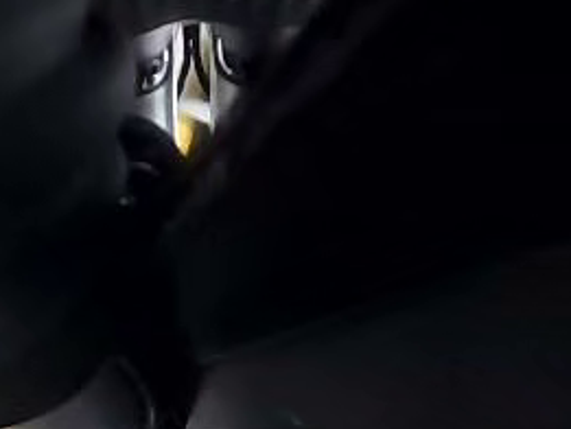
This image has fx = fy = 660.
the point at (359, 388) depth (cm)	7.5
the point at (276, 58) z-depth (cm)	7.9
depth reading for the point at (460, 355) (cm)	6.7
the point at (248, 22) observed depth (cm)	7.8
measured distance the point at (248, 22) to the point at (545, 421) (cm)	5.1
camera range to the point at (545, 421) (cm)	6.1
